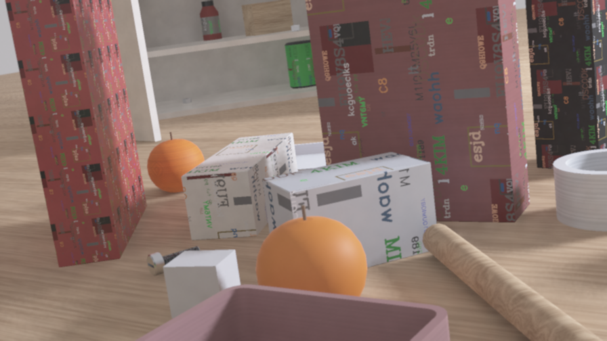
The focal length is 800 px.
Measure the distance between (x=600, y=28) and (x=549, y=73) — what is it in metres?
0.068

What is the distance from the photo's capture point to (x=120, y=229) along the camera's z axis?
772 millimetres

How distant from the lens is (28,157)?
147.2 centimetres

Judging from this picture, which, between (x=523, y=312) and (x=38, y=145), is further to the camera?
(x=38, y=145)

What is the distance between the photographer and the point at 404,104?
2.372 feet

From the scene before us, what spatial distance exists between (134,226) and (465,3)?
0.413m

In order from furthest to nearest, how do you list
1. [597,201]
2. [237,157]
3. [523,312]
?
[237,157]
[597,201]
[523,312]

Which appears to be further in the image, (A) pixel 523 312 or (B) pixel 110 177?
(B) pixel 110 177

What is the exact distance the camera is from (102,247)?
74.7 centimetres

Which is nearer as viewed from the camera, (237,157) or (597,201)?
(597,201)

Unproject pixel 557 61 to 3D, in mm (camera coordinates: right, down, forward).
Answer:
(268, -115, 841)

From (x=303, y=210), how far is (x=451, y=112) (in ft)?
0.747

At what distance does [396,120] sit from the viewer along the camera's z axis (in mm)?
730

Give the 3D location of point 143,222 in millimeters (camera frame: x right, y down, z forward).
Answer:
(-177, 57, 878)

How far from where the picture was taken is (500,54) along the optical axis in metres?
0.671

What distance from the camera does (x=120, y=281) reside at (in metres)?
0.685

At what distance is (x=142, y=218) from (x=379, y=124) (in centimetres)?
31.0

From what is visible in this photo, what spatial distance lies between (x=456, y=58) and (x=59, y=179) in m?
0.375

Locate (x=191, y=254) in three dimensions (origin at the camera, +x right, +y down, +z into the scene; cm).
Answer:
(-8.4, 6.3, 59.6)

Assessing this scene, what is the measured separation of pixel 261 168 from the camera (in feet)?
2.616

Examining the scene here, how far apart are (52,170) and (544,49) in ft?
1.695

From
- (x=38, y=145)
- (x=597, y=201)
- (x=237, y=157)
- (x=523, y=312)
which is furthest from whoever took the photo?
(x=237, y=157)

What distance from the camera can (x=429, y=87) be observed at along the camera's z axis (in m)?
0.708
